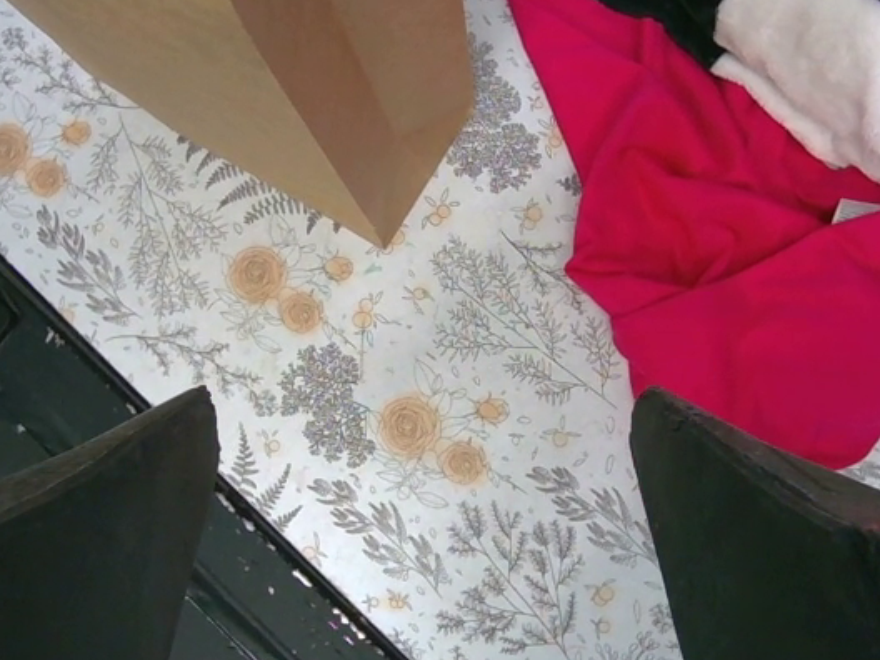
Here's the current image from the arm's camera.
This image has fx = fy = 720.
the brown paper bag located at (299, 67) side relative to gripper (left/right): left
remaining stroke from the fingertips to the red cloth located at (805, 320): 7.5 in
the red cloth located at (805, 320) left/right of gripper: right
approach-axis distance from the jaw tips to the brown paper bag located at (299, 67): 5.5 in
